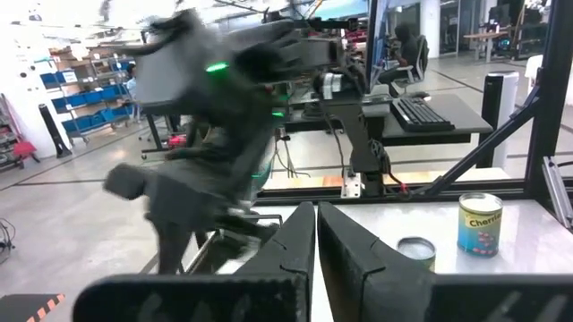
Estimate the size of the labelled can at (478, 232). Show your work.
Real size ≈ 11.3 cm
Edge pixels: (477, 255), (481, 193)
Apparent size = √((481 - 477)² + (255 - 193)²) = 62 px
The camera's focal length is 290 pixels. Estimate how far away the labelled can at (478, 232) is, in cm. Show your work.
Distance = focal length × real size / apparent size = 290 × 11.3 / 62 = 52.9 cm
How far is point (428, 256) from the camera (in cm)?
47.9
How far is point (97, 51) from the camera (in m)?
5.319
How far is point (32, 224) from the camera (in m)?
3.015
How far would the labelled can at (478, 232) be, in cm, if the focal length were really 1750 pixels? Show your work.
Distance = focal length × real size / apparent size = 1750 × 11.3 / 62 = 319.0 cm
